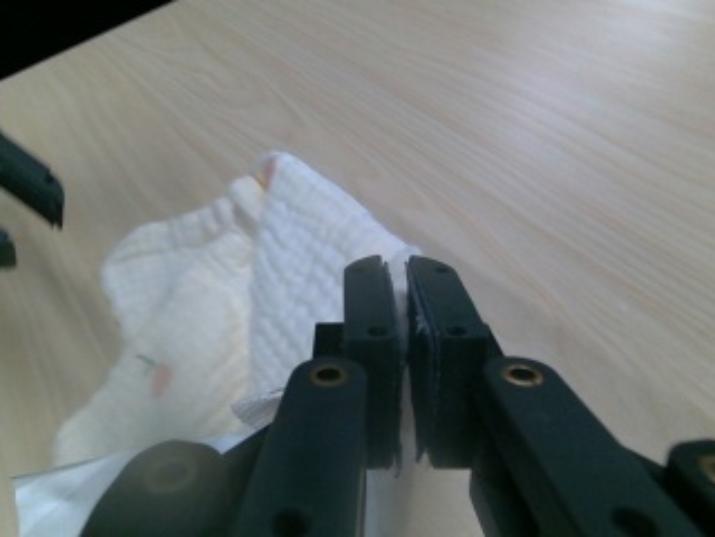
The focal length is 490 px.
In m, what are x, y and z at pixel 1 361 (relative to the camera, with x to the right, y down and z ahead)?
(-0.181, 0.047, 0.243)

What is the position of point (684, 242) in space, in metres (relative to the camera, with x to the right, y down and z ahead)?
(0.151, -0.012, 0.224)

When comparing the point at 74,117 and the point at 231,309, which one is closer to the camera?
the point at 231,309

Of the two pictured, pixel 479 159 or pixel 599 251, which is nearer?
pixel 599 251

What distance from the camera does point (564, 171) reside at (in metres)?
0.263

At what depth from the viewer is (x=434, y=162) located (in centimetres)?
28.2

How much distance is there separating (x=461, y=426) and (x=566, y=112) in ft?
0.885

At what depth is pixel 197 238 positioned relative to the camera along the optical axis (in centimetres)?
25.6

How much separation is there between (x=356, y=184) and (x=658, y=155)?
6.44 inches

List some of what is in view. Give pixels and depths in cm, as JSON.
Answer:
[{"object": "cloth", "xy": [213, 291], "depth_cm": 23.2}]

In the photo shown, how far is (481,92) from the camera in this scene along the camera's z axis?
31.7 cm

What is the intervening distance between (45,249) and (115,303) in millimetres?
79

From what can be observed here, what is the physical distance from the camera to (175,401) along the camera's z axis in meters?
0.207

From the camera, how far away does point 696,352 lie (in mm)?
193

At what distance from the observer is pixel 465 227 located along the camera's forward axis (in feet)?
0.816

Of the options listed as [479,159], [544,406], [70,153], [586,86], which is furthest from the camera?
[70,153]

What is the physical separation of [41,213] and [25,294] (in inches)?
3.97

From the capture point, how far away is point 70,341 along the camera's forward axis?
0.799 ft
